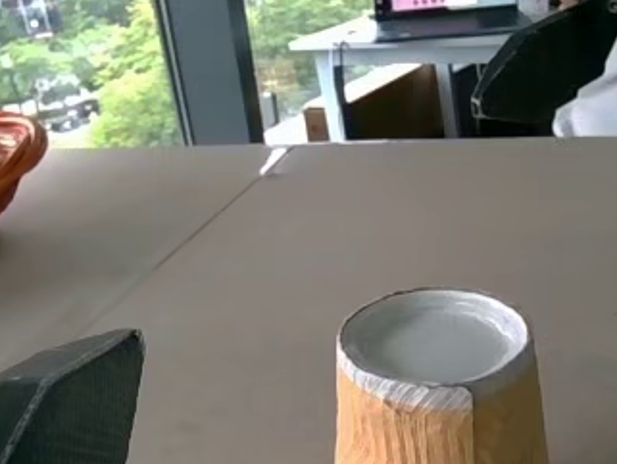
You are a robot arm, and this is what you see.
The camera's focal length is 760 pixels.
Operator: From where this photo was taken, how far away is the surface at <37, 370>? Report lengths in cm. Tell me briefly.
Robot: Around 8.0 cm.
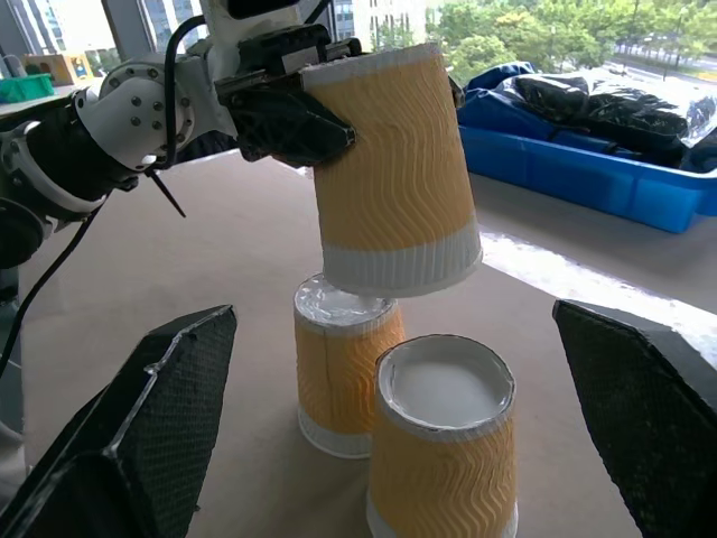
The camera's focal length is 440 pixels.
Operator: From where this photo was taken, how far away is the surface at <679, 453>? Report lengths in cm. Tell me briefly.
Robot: Around 6.3 cm.
